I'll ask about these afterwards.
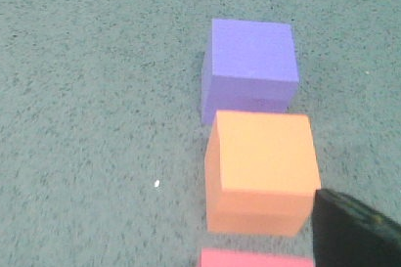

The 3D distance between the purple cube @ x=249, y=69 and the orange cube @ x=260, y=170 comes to 8.4 centimetres.
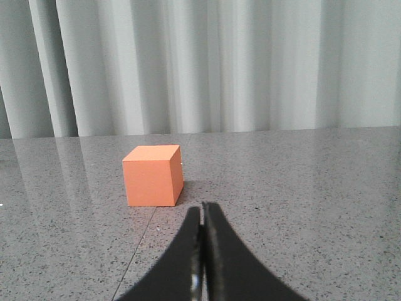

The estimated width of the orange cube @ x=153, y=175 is 8.2 centimetres.
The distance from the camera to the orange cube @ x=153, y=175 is 37.9 centimetres.
